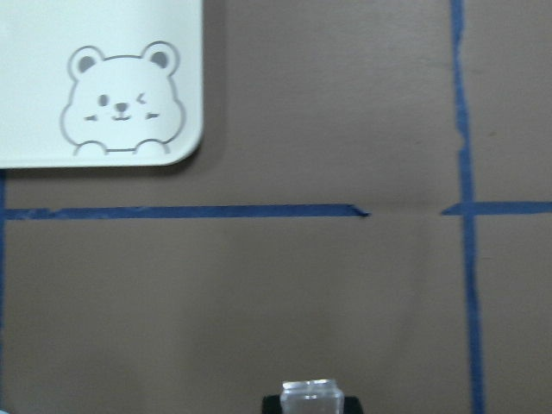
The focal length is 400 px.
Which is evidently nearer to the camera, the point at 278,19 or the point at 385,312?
the point at 385,312

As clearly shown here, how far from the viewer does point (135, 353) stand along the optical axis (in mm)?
334

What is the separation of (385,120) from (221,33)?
159 millimetres

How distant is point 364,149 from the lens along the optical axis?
0.323m

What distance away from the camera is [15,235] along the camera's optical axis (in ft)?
1.157

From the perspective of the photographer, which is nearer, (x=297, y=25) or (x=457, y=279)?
(x=457, y=279)

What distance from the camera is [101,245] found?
0.343m

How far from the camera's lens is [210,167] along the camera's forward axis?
0.336 meters

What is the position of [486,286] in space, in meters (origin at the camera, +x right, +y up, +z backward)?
(0.161, -0.062, -0.306)

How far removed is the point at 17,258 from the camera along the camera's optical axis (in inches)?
13.81

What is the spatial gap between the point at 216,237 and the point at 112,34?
0.666ft

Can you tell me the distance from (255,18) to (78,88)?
0.168 metres

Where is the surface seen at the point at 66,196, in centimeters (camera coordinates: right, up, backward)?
(-18.4, 0.8, -34.9)

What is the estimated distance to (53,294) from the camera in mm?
345

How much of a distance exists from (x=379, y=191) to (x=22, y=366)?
339mm

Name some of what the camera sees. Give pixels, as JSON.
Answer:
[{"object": "clear ice cube", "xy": [310, 397]}]

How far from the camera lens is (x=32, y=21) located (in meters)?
0.364

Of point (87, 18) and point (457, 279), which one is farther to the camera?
point (87, 18)
